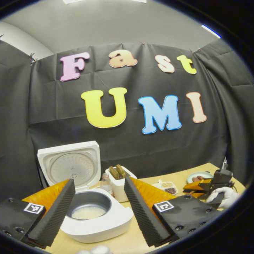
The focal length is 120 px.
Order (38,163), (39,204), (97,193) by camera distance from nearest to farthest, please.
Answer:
(39,204)
(97,193)
(38,163)

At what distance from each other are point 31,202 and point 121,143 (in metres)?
0.833

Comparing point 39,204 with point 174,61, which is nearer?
point 39,204

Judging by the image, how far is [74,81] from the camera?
83.4 centimetres

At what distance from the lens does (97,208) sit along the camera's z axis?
413 mm

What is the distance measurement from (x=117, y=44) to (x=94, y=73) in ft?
1.769

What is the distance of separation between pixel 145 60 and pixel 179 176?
1.191 metres

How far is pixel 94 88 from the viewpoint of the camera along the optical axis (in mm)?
859

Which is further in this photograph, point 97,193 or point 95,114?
point 95,114

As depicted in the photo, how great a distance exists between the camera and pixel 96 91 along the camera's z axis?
2.777 feet

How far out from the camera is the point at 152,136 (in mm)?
913

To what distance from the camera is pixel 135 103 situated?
899 mm

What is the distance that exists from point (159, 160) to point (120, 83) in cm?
81.2

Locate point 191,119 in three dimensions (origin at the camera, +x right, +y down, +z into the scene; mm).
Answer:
(633, -81, 955)

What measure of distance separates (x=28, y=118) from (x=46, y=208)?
3.512 feet

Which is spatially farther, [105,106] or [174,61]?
[174,61]

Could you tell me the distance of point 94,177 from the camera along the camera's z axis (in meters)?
0.483

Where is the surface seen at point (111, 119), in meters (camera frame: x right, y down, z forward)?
(-0.122, -0.070, 0.860)

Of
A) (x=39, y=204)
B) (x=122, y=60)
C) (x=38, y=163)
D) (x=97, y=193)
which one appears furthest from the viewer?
(x=122, y=60)

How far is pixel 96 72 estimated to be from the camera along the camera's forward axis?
86.8cm

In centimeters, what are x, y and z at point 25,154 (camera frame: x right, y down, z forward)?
(-78.0, 26.1, 59.3)

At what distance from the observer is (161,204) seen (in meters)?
0.072

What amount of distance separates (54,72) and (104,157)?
1.020 metres
